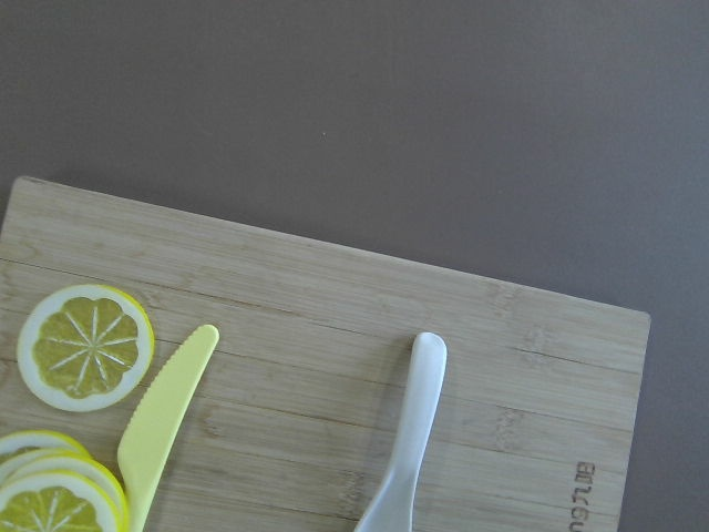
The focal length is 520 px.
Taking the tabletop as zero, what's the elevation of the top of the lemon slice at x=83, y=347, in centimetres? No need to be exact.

Its top is 2 cm up.

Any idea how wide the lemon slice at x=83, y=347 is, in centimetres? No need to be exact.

Roughly 6 cm.

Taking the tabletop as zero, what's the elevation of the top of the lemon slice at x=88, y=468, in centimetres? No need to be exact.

It reaches 3 cm.

